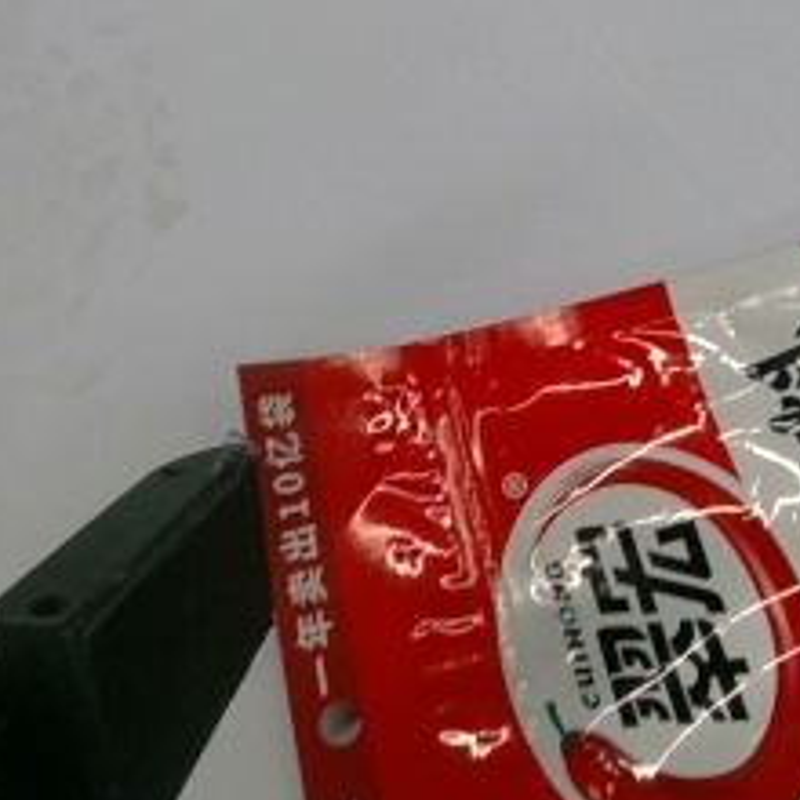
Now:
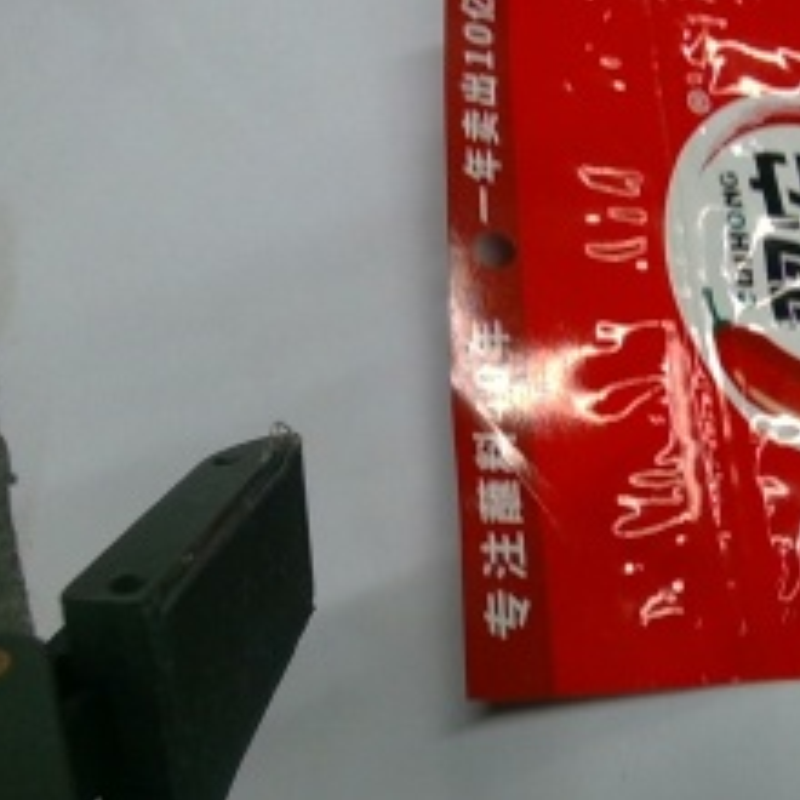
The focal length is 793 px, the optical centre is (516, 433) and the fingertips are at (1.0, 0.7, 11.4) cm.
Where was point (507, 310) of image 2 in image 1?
[362, 789]
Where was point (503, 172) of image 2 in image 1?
[336, 632]
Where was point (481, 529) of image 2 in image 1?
out of view
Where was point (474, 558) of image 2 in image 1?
out of view
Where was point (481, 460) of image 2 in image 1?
out of view
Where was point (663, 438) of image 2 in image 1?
out of view
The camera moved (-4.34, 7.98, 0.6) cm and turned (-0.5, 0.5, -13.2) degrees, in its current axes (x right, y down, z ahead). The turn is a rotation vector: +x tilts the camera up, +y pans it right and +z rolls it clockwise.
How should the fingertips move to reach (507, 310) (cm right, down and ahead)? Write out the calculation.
Same point in image 1: (362, 789)
Lens distortion: small
Without the rotation = (362, 789) rotated by (0.5, -0.5, 13.2) degrees = (279, 736)
Parallax in y = 736 - 310 = 426 px
Pixels from centre = 736 - 433 = 303 px
Depth = (focal length * move down - pixels from centre * move ahead) / parallax = (793 * 7.98 - 303 * 0.6) / 426 = (6328.14 - 181.8) / 426 = 6146.34 / 426 = 14.4 cm
Right of the camera = (x - centre x) * depth / focal length = (507 - 516) * 14.4 / 793 = -0.2 cm
Down from the camera = (y - centre y) * depth / focal length = (310 - 433) * 14.4 / 793 = -2.2 cm
From the fingertips = (right, down, depth) - fingertips = (-0.2, -2.2, 14.4) - (1.0, 0.7, 11.4) = (-1.2, -2.9, 3.0) cm
Between the fingers? no
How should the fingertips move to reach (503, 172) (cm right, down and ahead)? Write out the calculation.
Same point in image 1: (336, 632)
Lens distortion: small
Without the rotation = (336, 632) rotated by (0.5, -0.5, 13.2) degrees = (289, 578)
Parallax in y = 578 - 172 = 406 px
Pixels from centre = 578 - 433 = 145 px
Depth = (focal length * move down - pixels from centre * move ahead) / parallax = (793 * 7.98 - 145 * 0.6) / 406 = (6328.14 - 87) / 406 = 6241.14 / 406 = 15.4 cm
Right of the camera = (x - centre x) * depth / focal length = (503 - 516) * 15.4 / 793 = -0.3 cm
Down from the camera = (y - centre y) * depth / focal length = (172 - 433) * 15.4 / 793 = -5.1 cm
From the fingertips = (right, down, depth) - fingertips = (-0.3, -5.1, 15.4) - (1.0, 0.7, 11.4) = (-1.3, -5.8, 4.0) cm
Between the fingers? no
